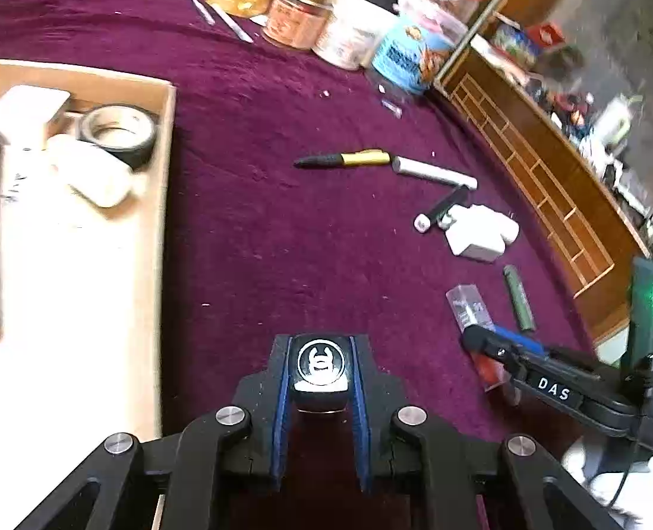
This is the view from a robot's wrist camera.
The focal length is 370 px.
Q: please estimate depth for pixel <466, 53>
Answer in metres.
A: 1.328 metres.
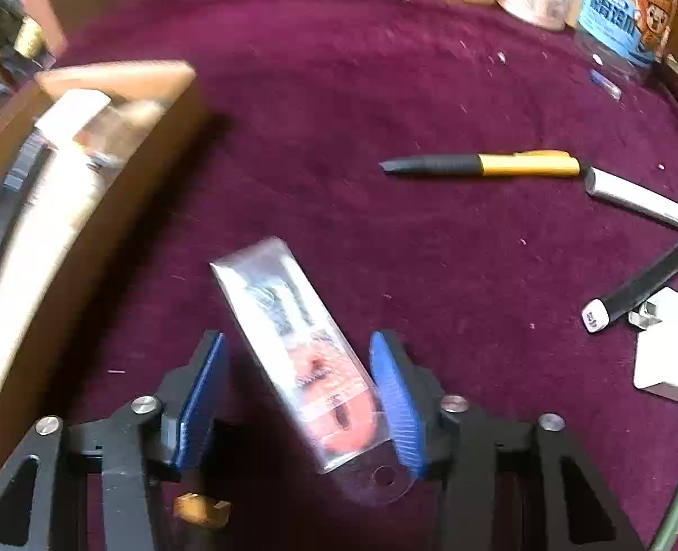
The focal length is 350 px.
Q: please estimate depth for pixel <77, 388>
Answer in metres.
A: 0.121 metres.
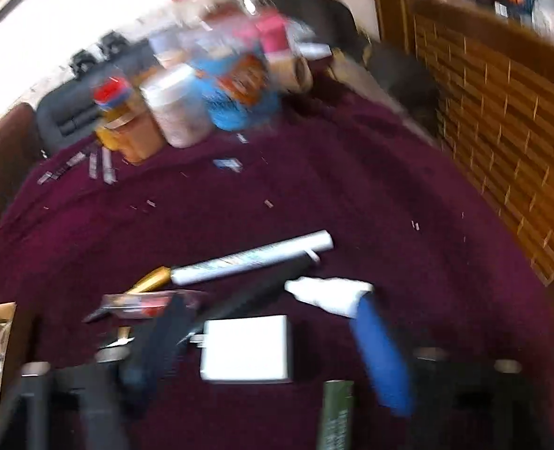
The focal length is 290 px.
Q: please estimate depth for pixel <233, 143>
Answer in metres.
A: 0.388 metres.
